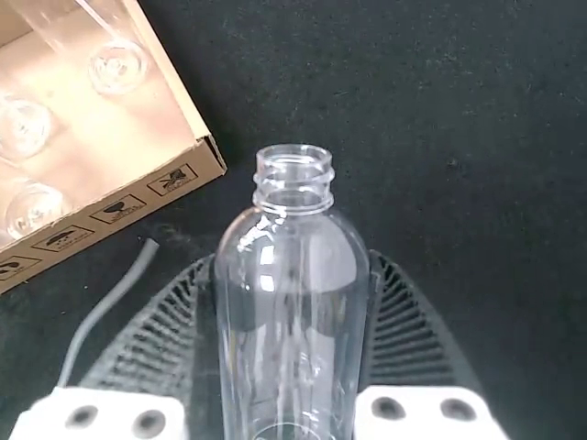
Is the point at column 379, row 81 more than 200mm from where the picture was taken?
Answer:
Yes
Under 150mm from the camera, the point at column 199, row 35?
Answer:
No
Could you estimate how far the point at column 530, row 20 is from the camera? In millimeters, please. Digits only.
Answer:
250
